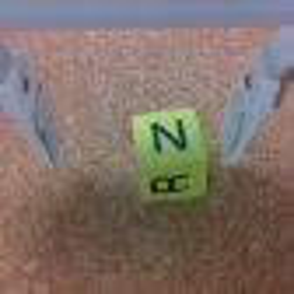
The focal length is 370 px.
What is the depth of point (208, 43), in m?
0.271
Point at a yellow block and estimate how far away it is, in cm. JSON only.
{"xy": [169, 155], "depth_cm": 17.0}
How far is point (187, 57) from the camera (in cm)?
26.3
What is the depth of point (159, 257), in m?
0.178
